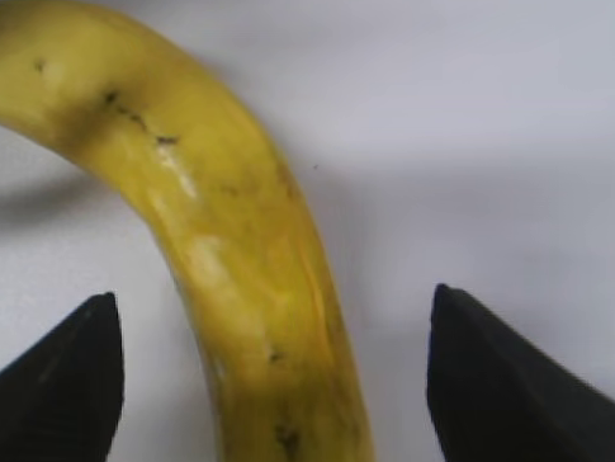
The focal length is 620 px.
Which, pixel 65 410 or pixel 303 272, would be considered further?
pixel 303 272

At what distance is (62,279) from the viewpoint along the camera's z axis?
0.522 ft

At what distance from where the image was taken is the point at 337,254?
0.178 metres

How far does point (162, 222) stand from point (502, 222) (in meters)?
0.108

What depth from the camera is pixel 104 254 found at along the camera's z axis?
162mm

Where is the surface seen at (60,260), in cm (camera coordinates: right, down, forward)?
(-6.4, 0.8, 15.9)

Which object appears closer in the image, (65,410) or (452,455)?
(65,410)

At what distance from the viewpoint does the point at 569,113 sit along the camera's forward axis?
0.199 m

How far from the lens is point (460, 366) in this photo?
105mm

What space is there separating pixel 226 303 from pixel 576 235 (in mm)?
122

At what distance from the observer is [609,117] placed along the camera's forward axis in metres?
0.203

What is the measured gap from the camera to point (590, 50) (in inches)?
7.93

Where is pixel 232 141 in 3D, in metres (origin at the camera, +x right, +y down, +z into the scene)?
(-0.016, -0.019, 0.134)

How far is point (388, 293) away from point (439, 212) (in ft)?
0.094

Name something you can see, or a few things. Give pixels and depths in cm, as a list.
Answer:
- banana (256,305): 12.8 cm

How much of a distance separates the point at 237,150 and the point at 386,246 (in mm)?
65

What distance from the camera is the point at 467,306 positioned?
0.362ft

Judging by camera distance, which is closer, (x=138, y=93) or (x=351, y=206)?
(x=138, y=93)
